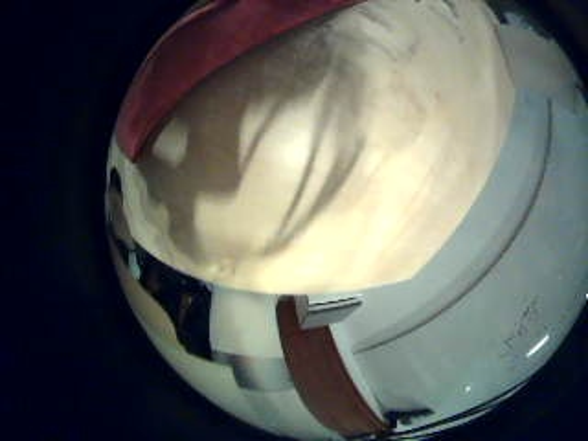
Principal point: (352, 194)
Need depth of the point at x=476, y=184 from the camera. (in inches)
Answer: ~7.7 in
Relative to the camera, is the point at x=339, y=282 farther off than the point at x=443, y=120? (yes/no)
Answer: yes
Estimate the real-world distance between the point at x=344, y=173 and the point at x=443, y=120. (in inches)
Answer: ~4.0 in
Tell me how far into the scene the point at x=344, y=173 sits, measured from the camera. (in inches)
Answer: ~3.6 in
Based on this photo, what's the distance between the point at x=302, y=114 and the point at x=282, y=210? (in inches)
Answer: ~2.4 in
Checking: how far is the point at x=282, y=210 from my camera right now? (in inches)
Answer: ~3.4 in
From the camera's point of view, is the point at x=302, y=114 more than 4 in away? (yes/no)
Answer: no
